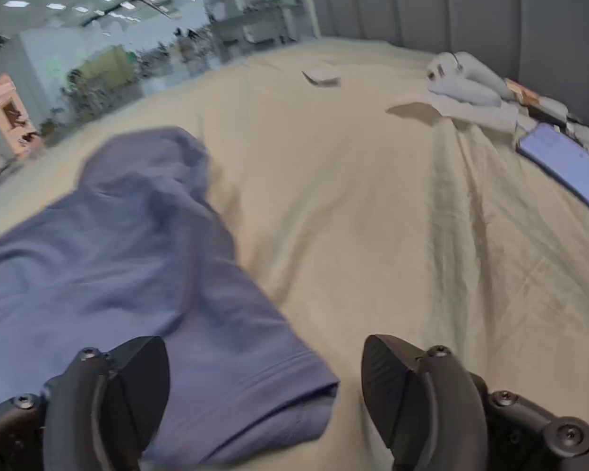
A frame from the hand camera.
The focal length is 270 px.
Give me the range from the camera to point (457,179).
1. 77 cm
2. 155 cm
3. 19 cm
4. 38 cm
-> 3
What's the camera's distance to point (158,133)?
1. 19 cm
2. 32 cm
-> 2
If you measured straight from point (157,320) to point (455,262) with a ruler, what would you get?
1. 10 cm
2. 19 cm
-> 2
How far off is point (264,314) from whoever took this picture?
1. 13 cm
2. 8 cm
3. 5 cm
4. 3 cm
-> 1
